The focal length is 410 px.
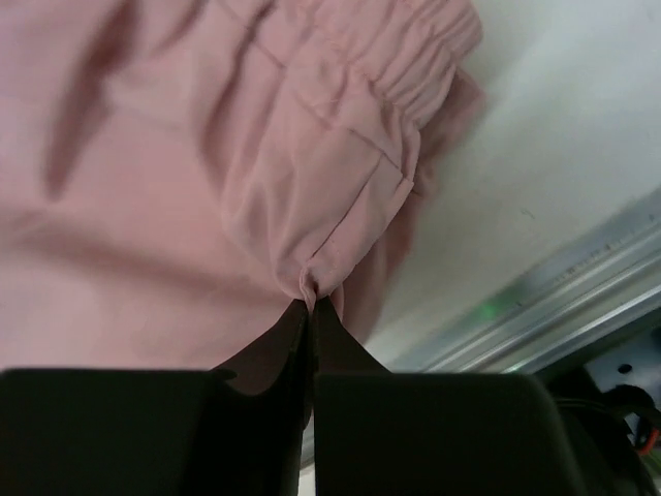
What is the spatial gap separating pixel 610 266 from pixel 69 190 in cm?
26.8

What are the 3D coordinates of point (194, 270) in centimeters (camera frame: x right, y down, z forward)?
(-7.0, 0.8, 20.7)

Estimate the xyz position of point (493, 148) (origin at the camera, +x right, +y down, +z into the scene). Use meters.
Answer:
(0.068, -0.045, 0.170)

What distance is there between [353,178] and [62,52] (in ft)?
0.463

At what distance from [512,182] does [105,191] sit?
195 mm

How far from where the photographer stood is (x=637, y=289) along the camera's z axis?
19.0 centimetres

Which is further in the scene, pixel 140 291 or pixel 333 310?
pixel 140 291

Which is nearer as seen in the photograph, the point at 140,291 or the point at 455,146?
the point at 455,146

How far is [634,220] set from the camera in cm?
17.5

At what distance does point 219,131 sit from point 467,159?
0.110 metres

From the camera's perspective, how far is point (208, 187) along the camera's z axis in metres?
0.192

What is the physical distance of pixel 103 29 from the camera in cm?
16.8

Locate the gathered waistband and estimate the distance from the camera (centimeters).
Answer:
(403, 72), 14.4 centimeters

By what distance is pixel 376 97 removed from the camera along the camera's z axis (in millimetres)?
147

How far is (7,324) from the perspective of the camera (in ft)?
0.768

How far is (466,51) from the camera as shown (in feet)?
0.481

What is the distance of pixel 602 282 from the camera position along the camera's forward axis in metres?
0.192
